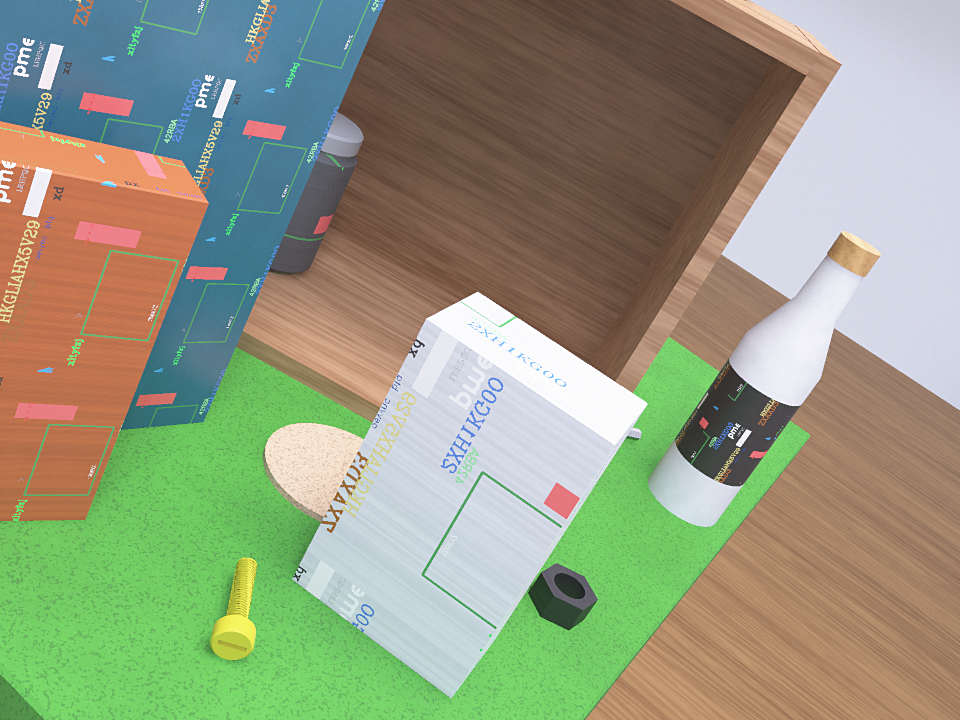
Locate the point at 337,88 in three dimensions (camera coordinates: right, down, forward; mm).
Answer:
(-69, -132, 517)

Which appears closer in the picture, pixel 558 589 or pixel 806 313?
pixel 558 589

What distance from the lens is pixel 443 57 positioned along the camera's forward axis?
806 millimetres

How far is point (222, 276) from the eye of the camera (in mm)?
546

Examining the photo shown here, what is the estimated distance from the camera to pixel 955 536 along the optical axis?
3429mm

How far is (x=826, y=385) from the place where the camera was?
163.04 inches

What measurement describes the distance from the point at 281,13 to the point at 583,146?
37.8 cm

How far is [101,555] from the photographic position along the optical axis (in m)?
0.488

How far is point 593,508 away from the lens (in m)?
0.733

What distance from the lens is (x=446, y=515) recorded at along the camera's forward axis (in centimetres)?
48.9

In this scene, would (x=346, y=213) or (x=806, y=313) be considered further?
(x=346, y=213)

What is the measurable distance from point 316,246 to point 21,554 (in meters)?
0.367

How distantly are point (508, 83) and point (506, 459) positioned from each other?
41.9 centimetres

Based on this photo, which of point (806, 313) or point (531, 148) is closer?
point (806, 313)

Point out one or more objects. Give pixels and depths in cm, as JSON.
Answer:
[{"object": "box", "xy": [464, 487], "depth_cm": 48.1}, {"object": "bolt", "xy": [236, 625], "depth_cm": 46.4}]

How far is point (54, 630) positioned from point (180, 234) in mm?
173

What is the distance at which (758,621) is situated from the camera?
2418 millimetres

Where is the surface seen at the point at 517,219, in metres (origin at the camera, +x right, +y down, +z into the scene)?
(0.030, -0.111, 0.840)
